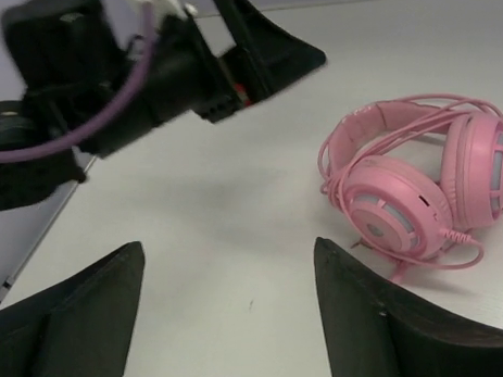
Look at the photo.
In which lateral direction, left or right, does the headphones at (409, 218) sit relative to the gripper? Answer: right
